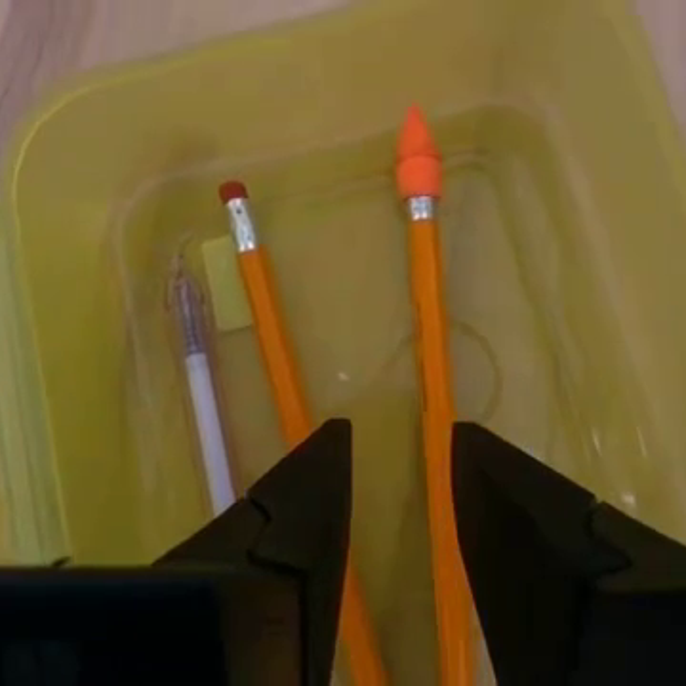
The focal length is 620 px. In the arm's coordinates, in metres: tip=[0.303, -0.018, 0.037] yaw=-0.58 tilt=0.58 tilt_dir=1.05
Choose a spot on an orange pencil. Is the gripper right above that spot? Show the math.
Orange pencil: pixel (361, 650)
Where the gripper would land: (402, 468)
Error right in the image ≈ -0.011 m
Error up in the image ≈ -0.040 m
Image right, in the arm's axes = (cos(yaw), sin(yaw)) = (cos(-0.58), sin(-0.58)) = (0.836, -0.548)
Image up, in the arm's axes = (-sin(yaw), cos(yaw)) = (0.548, 0.836)
Move = error right * image right + error up * image up = -0.011 * (0.836, -0.548) + (-0.040) * (0.548, 0.836) = (-0.031, -0.027) m
New position = tip + move = (0.303, -0.018) + (-0.031, -0.027) = (0.272, -0.045) m
Distance to move = sqrt((-0.031)^2 + (-0.027)^2) = 0.041 m
Lined up (within 0.02 m)? 0.041 >= 0.02, so no
